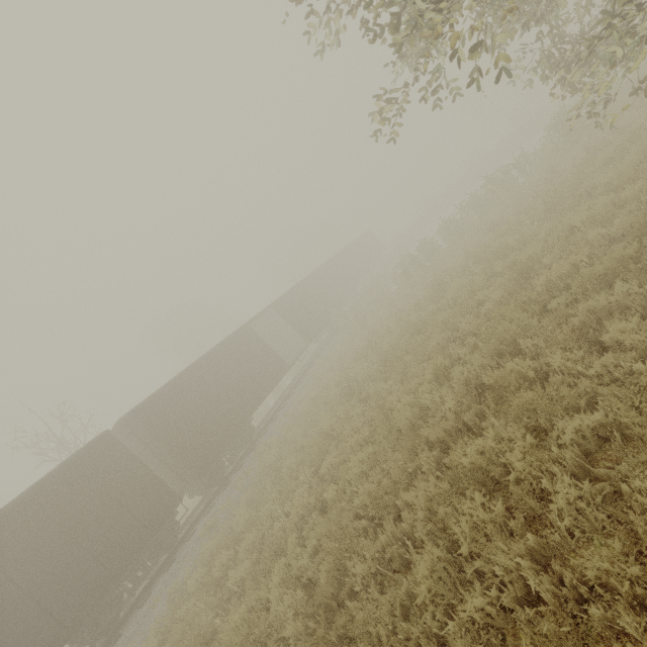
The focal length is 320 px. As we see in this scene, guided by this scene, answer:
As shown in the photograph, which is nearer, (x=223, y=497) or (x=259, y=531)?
(x=259, y=531)

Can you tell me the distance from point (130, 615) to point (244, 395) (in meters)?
8.26

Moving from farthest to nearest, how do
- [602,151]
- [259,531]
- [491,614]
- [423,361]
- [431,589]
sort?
[602,151] → [423,361] → [259,531] → [431,589] → [491,614]

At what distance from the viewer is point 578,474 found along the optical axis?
353cm

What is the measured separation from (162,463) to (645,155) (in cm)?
1825

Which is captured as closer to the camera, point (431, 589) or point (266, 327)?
point (431, 589)

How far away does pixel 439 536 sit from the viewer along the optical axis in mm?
4332

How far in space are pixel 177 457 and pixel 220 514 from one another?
2664 mm

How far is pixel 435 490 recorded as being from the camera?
14.6ft

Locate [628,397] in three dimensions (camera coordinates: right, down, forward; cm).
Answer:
(321, 78, 340)

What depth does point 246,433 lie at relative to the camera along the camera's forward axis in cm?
1541

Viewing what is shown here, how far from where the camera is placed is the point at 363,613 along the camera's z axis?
385cm

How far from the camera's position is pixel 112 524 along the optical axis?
1007 cm

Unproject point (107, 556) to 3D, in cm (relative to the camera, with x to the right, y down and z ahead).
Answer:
(-640, 690, 959)

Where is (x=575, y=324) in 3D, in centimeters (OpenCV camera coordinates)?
(384, 1, 493)

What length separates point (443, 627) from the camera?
346 cm

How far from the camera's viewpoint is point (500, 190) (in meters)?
16.9

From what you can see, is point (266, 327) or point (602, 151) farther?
point (266, 327)

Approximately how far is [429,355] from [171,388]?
1070cm

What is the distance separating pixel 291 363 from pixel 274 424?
13.7 feet

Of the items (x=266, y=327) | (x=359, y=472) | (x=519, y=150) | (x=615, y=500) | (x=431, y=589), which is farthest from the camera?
(x=519, y=150)

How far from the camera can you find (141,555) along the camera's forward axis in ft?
34.5
